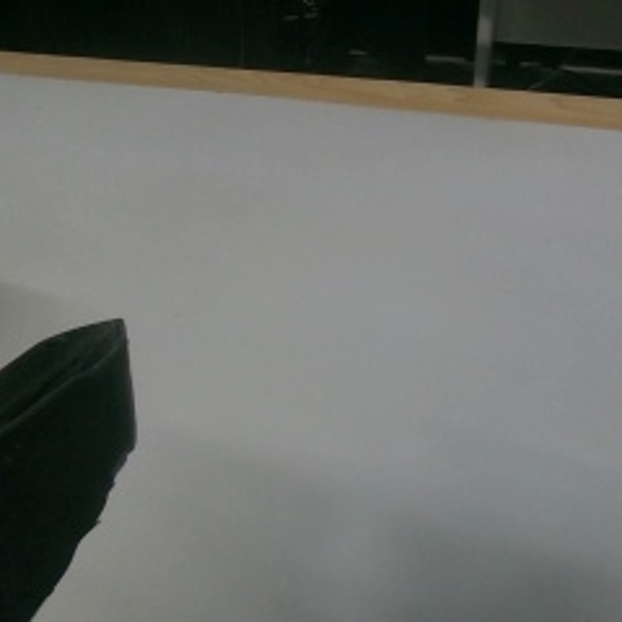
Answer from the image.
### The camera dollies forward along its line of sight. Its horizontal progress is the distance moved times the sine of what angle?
about 48°

